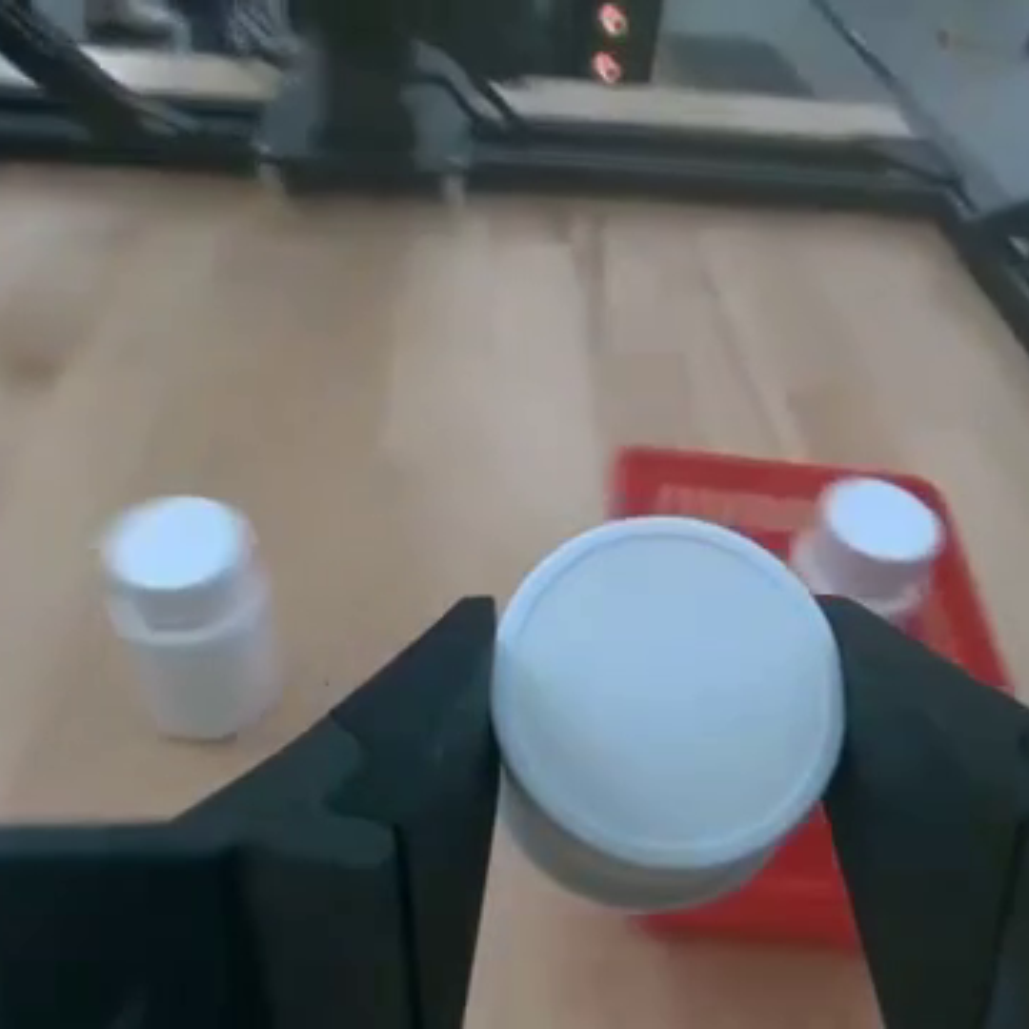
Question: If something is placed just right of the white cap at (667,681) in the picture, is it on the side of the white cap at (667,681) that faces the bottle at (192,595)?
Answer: no

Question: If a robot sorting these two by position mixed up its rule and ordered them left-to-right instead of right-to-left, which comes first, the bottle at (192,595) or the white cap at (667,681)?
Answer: the bottle

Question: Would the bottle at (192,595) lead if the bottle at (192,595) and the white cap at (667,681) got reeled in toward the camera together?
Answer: no

